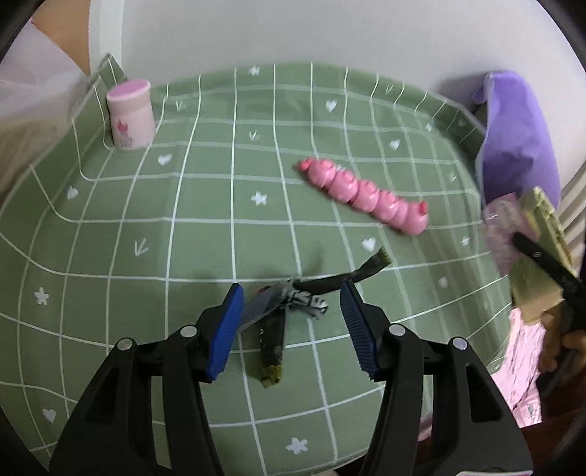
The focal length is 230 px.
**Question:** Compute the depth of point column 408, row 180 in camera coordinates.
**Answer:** about 10.6 inches

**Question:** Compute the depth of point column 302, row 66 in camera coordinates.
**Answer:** about 9.1 inches

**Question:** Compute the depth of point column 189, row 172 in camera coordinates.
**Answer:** about 7.4 inches

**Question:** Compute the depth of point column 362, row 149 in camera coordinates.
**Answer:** about 10.7 inches

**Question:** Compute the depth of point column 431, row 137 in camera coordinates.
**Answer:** about 11.2 inches

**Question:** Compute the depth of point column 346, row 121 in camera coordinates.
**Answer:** about 10.6 inches

